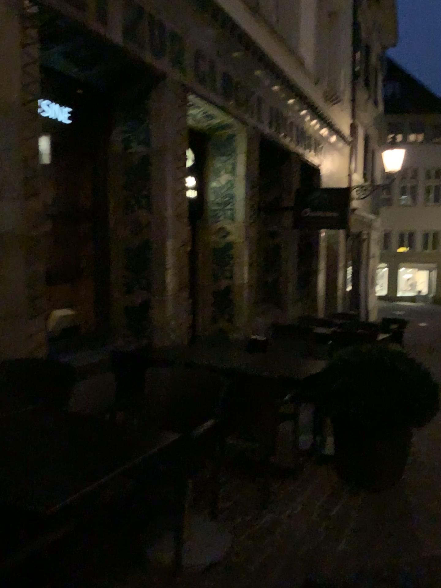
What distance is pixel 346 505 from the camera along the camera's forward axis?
2.91 metres

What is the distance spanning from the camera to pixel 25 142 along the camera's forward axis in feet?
9.25

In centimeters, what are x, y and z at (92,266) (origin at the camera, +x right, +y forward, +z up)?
(-118, 451, 19)

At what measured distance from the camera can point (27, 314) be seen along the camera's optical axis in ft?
9.71

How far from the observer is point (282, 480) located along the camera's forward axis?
319 centimetres

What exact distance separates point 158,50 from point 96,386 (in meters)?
2.84

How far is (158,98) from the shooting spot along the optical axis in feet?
13.6

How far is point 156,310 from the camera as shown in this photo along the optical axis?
4.25m

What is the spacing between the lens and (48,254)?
14.6 feet

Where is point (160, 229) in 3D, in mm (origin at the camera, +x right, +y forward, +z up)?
(-504, 4203, 496)

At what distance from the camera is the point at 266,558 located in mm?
2336

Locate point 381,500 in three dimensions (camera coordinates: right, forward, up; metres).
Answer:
(0.99, 2.99, -1.30)

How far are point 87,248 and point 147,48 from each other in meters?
1.78

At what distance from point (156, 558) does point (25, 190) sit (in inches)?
82.1

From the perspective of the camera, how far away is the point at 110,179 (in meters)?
4.29
